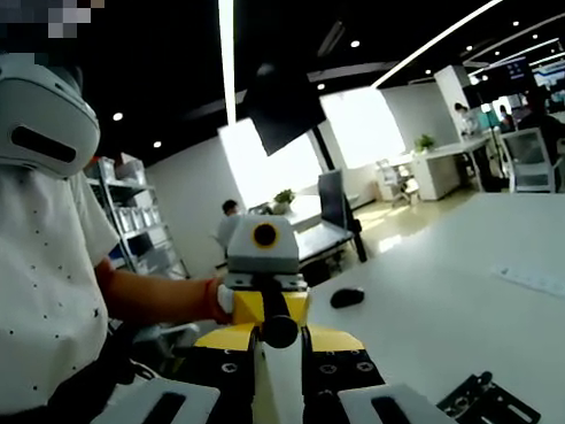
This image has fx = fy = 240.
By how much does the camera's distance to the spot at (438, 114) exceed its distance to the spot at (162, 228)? 5.7 ft
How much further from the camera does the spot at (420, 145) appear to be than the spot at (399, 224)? 1.8 ft
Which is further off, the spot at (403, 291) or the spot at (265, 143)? The spot at (265, 143)
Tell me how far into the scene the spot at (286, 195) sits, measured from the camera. 10.8 ft
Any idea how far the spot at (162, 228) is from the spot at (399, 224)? 11.0 ft
